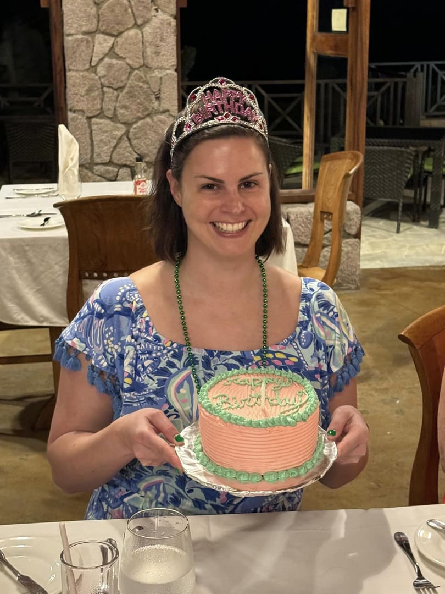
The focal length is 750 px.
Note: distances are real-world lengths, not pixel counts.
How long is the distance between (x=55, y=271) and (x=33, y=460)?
77 cm

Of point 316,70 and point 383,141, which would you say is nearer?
point 316,70

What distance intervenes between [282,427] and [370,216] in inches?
277

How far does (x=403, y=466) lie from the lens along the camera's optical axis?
2984 millimetres

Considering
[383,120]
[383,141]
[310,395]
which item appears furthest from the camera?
[383,120]

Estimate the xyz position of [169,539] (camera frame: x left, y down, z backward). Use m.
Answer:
(0.06, 0.29, -0.91)

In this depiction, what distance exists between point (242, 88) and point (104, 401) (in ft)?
2.21

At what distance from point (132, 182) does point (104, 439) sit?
352cm

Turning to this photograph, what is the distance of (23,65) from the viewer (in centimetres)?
1130

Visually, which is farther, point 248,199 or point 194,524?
point 248,199

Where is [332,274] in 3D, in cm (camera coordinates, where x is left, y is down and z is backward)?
(-55, -11, -374)

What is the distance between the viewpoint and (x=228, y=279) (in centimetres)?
150

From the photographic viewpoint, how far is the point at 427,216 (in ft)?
25.3

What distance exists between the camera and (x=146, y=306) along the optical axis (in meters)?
1.50

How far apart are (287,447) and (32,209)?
9.35 ft

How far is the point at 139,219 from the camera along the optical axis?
2656 millimetres

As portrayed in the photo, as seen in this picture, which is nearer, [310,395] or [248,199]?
[310,395]

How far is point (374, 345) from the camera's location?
432cm

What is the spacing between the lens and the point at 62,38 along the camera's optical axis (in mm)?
4758

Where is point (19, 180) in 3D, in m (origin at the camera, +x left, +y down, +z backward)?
(2.63, -1.51, -9.73)

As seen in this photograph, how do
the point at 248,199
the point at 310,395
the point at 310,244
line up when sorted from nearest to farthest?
the point at 310,395
the point at 248,199
the point at 310,244

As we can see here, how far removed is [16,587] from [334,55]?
15.3ft

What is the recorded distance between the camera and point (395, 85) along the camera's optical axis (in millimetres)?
9656
